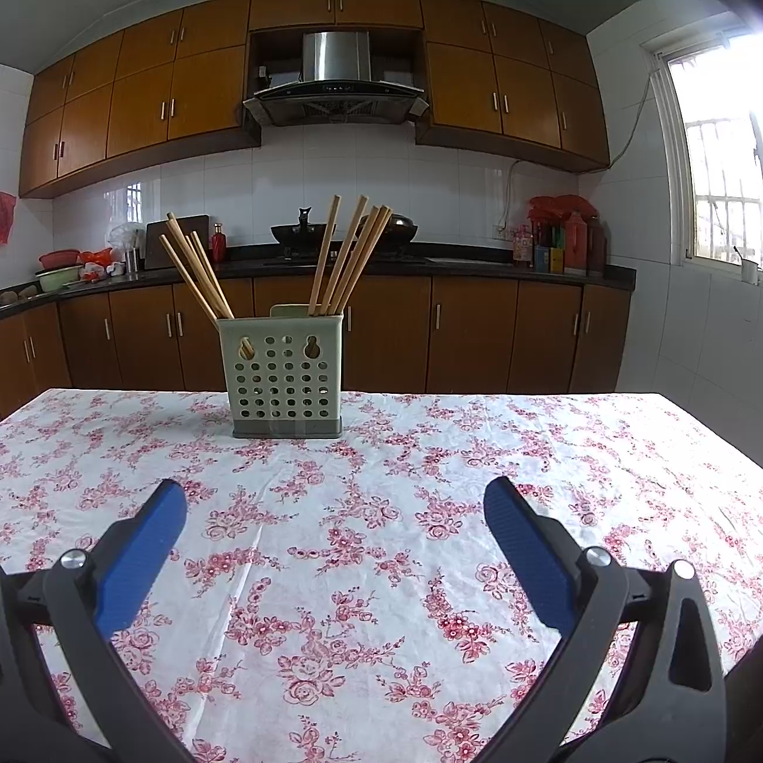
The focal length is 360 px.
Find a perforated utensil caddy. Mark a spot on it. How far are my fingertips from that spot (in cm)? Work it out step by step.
Where the fingertips would meet: at (338, 482), depth ≈ 12.9 cm
Perforated utensil caddy: at (283, 390), depth ≈ 38.9 cm
Ahead = object depth − fingertip depth = 38.9 − 12.9 = 26.0 cm
Right of the fingertips ≈ -5.7 cm
Down from the fingertips ≈ -2.9 cm
Straight-line distance = √(ahead² + right² + down²) = √(26.0² + (-5.7)² + (-2.9)²) = 26.8 cm
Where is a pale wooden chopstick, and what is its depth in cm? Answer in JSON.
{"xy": [336, 279], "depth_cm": 33.1}
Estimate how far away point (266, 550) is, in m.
0.249
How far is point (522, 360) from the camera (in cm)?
153.9
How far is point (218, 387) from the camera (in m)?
1.613
